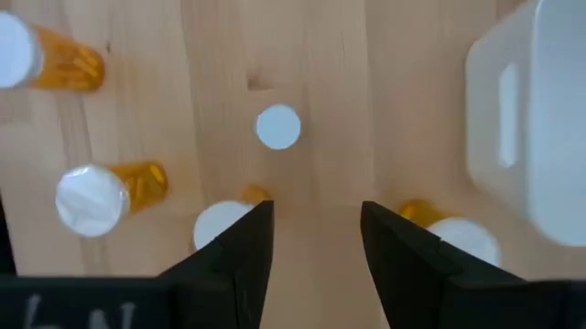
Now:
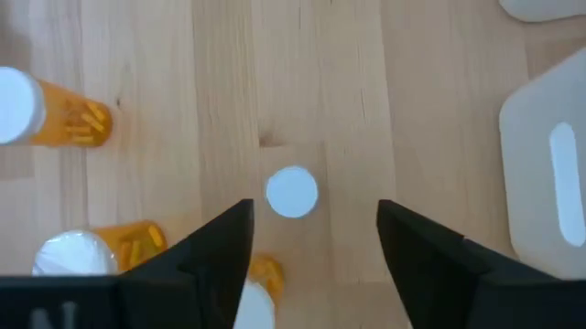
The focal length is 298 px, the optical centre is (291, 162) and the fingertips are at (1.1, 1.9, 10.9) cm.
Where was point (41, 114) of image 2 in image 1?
[40, 60]
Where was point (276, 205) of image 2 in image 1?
[265, 139]
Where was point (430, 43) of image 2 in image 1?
out of view
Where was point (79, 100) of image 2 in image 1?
[71, 46]
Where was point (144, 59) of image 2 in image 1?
[129, 3]
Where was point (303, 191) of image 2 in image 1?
[288, 126]
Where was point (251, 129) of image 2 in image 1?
[239, 74]
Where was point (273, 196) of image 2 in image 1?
[261, 130]
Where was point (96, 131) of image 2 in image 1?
[90, 76]
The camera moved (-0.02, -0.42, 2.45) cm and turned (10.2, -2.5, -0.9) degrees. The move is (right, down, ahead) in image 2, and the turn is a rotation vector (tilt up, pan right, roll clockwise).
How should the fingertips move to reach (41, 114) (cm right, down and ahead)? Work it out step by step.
In image 1: (40, 60)
Lens distortion: small
Corrected for the turn = (40, 60) rotated by (-10.2, 2.5, 0.9) degrees = (73, 115)
Parallax in x = 73 - 41 = 32 px
Pixels from centre = 73 - 291 = -218 px
Depth = (focal length * move right - pixels from centre * move ahead) / parallax = (298 * (-0.02) - (-218) * 2.45) / 32 = (-5.96 - (-534.1)) / 32 = 528.14 / 32 = 16.5 cm
Right of the camera ~ -14.0 cm
Down from the camera ~ -2.7 cm
From the fingertips = (right, down, depth) - fingertips = (-14.0, -2.7, 16.5) - (1.1, 1.9, 10.9) = (-15.1, -4.6, 5.6) cm
Between the fingers? no
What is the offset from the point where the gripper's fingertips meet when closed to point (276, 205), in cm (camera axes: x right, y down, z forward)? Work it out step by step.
In image 1: (265, 139)
Lens distortion: small
Corrected for the turn = (265, 139) rotated by (-10.2, 2.5, 0.9) degrees = (278, 192)
Parallax in y = 192 - 205 = -13 px
Pixels from centre = 192 - 162 = 30 px
Depth = (focal length * move down - pixels from centre * move ahead) / parallax = (298 * (-0.42) - 30 * 2.45) / (-13) = (-125.16 - 73.5) / (-13) = -198.66 / (-13) = 15.3 cm
Right of the camera = (x - centre x) * depth / focal length = (276 - 291) * 15.3 / 298 = -0.8 cm
Down from the camera = (y - centre y) * depth / focal length = (205 - 162) * 15.3 / 298 = 2.2 cm
From the fingertips = (right, down, depth) - fingertips = (-0.8, 2.2, 15.3) - (1.1, 1.9, 10.9) = (-1.9, 0.3, 4.4) cm
Between the fingers? no
